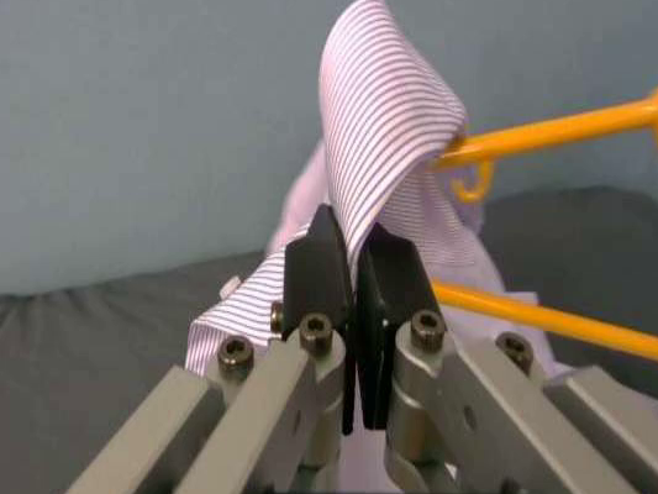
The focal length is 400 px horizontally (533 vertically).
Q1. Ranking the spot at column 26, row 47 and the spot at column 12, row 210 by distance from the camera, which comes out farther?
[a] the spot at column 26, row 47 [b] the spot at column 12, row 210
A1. [b]

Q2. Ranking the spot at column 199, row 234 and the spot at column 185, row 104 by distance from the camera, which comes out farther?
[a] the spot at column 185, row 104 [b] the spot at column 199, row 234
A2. [b]

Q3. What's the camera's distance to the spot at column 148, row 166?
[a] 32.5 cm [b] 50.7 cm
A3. [b]

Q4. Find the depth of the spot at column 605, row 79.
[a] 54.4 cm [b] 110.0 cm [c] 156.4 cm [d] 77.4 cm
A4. [a]

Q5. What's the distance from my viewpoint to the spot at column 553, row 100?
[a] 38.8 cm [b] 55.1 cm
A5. [b]

